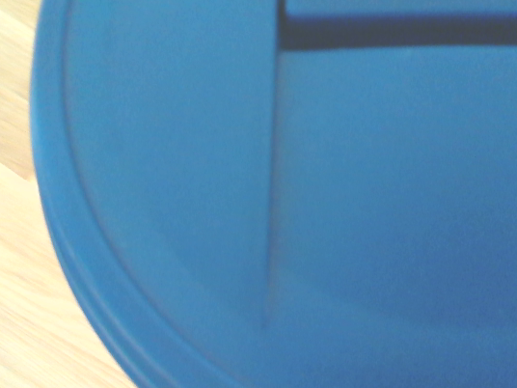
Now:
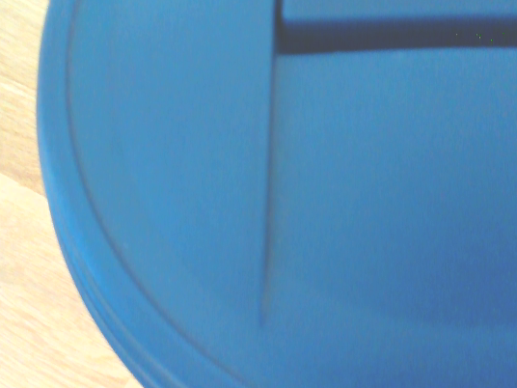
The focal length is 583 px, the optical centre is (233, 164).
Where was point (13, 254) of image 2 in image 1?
out of view
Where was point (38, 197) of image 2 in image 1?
out of view
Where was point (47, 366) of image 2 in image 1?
out of view
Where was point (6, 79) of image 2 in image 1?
out of view
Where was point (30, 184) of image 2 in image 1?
out of view
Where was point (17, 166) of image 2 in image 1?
out of view
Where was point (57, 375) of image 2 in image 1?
out of view
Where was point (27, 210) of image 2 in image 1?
out of view
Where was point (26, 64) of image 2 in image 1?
out of view
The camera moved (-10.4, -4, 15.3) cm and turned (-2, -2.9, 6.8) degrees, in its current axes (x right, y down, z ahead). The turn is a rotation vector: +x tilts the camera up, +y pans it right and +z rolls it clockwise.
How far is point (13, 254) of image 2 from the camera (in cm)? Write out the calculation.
In image 1: out of view, so can't triangulate
Estimated depth ≈ 31.2 cm
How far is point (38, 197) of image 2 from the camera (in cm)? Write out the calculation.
In image 1: out of view, so can't triangulate
Estimated depth ≈ 31.8 cm
